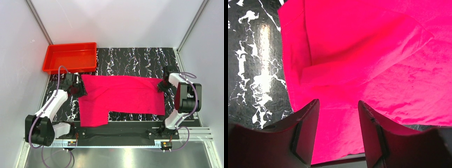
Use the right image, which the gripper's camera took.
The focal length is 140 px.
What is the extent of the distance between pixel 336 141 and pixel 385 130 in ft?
0.751

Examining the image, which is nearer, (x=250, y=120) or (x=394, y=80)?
(x=250, y=120)

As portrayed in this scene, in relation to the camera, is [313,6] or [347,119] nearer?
[313,6]

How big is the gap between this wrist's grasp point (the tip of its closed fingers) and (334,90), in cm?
6.8

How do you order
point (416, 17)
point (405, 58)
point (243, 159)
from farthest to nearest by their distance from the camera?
point (405, 58) → point (416, 17) → point (243, 159)

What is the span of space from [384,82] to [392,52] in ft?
0.218

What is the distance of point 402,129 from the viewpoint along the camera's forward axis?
72 millimetres

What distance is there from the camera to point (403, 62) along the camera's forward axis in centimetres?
24.1

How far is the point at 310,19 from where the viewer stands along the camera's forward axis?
0.171m

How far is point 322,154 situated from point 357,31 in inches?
9.56

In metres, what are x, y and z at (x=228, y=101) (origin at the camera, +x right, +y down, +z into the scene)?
(-0.156, 0.022, 0.188)

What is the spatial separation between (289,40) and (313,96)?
0.086m

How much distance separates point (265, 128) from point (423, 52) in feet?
0.890

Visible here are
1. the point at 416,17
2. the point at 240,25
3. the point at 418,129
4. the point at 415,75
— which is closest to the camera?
the point at 240,25

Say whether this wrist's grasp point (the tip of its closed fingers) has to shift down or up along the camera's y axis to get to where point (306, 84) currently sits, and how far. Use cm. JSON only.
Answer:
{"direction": "up", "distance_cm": 2.0}

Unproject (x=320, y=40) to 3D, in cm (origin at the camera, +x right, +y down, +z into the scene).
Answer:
(-2.7, -6.1, 18.4)

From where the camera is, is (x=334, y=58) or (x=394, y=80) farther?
(x=394, y=80)

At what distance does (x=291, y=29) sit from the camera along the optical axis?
17.0cm

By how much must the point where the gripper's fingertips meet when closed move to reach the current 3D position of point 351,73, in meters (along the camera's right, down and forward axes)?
(0.018, -0.036, 0.043)

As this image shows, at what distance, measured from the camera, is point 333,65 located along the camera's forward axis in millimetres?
183

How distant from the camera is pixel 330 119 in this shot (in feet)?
0.808

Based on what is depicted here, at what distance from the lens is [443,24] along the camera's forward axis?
225mm

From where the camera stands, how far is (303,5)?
16.4cm

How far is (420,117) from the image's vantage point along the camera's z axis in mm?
322

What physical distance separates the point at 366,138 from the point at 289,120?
6.4 cm

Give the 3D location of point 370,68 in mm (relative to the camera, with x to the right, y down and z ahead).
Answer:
(44, -23, 198)

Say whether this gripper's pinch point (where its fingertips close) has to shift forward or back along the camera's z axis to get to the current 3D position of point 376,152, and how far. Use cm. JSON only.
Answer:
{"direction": "back", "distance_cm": 6.7}
